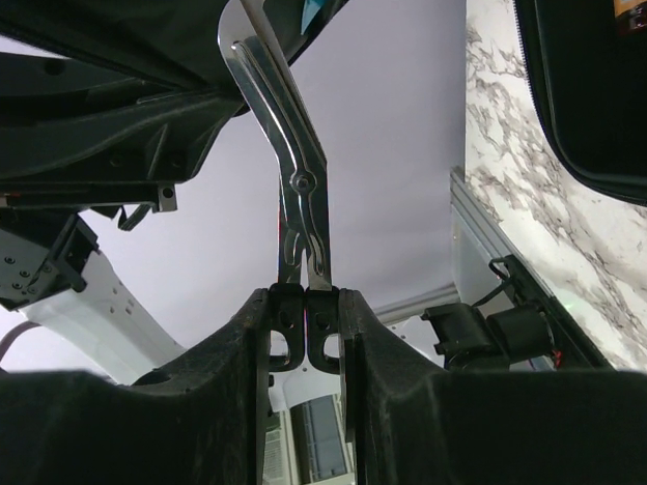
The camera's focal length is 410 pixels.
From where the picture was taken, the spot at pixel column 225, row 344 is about 9.0 cm away.
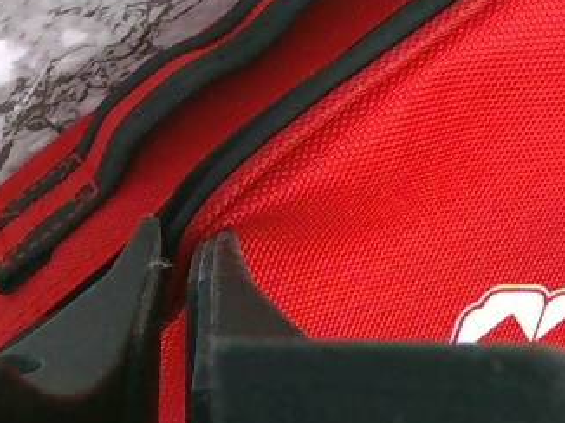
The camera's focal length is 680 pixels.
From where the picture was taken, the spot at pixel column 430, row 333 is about 18.3 cm away.
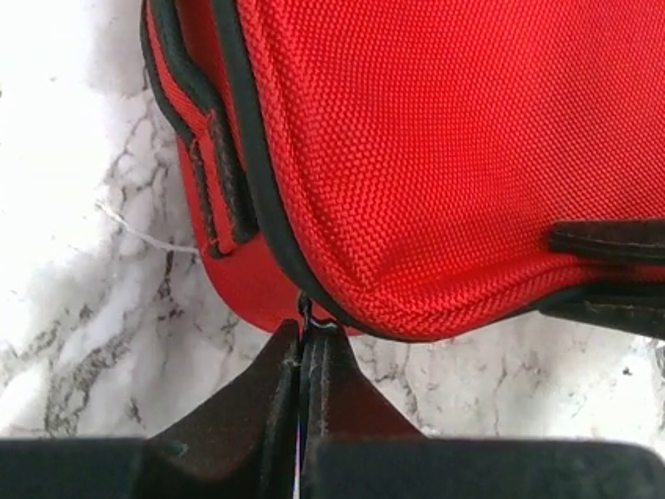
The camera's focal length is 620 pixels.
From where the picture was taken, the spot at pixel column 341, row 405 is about 9.1 cm away.
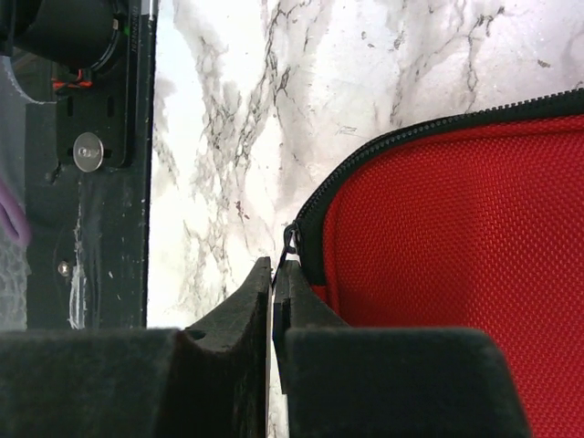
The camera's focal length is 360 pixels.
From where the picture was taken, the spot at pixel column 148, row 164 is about 26.6 cm away.
